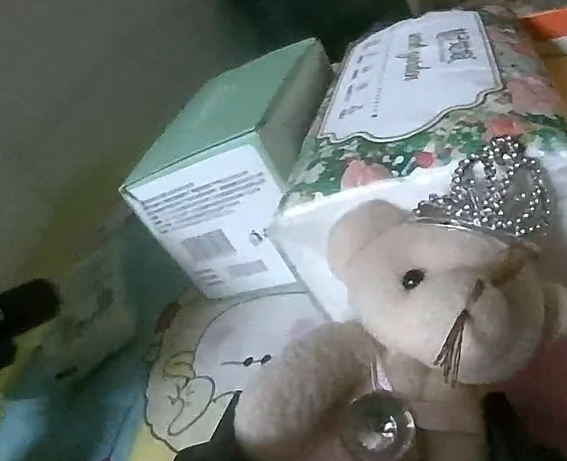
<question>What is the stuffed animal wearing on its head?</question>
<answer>A silvery beaded crown is on the stuffed animal's head.</answer>
<question>How much farther away does the floral tissue pack near (423, 87) sit than the crowned teddy bear near (384, 367)? (in cm) Roughly is fine. Just the number.</question>
<answer>4</answer>
<question>Can you tell how far the surface at (351, 332) is from the camera? (in cm) Roughly is fine. Just the number.</question>
<answer>10</answer>
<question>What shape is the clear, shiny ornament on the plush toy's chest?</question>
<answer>Round</answer>
<question>Distance of the surface at (426, 87) from the lens? (in cm) Roughly is fine. Just the number.</question>
<answer>14</answer>
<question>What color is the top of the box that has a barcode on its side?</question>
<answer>Pale green</answer>
